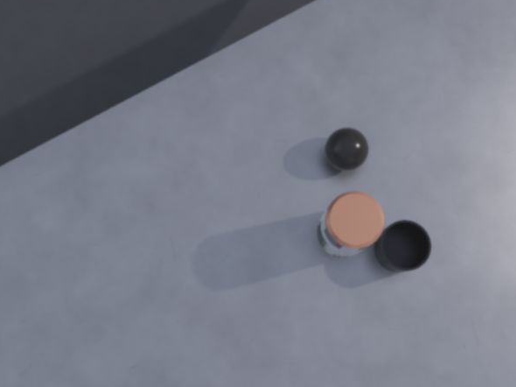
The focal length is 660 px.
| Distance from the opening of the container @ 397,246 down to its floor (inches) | 1.8 inches |
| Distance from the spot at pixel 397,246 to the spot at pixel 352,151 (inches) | 5.5 inches |
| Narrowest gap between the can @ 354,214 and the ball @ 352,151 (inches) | 1.7 inches |
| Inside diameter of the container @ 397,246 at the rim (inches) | 2.2 inches |
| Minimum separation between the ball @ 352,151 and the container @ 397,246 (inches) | 3.3 inches |
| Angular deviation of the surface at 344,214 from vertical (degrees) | 90° |
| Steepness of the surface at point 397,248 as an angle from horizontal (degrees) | 0° |
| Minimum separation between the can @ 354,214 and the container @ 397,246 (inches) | 0.4 inches |
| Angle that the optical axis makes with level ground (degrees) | 79° |
